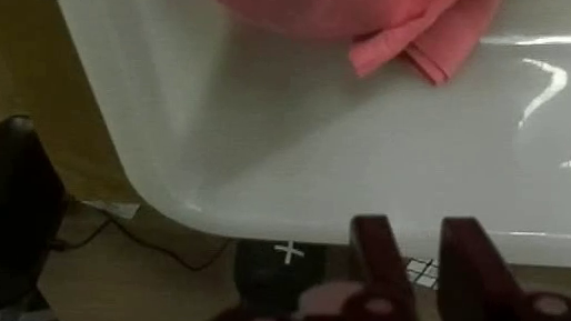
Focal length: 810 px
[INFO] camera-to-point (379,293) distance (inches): 5.2
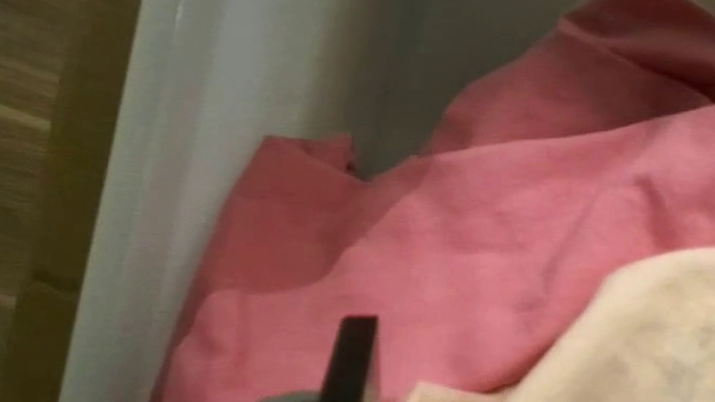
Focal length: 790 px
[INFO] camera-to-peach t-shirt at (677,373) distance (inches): 7.9
